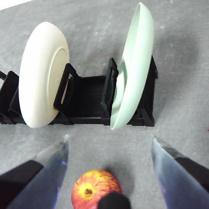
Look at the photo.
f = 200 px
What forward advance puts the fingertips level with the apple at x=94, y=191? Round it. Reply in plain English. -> Roughly 10 cm ahead of the tips.
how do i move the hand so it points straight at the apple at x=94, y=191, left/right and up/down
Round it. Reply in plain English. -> I'd say 2 cm to the left and 14 cm down.
